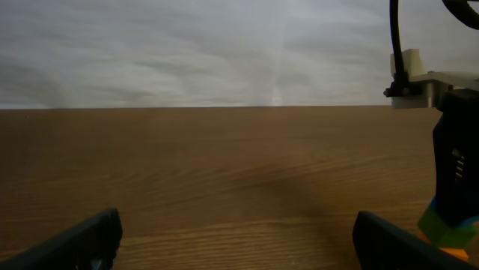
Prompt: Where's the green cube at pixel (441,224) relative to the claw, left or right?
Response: Right

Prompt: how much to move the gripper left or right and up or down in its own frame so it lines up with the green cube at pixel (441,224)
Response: Right 18.6 centimeters, then down 9.5 centimeters

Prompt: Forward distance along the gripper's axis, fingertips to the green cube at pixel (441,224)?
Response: About 9.5 centimeters

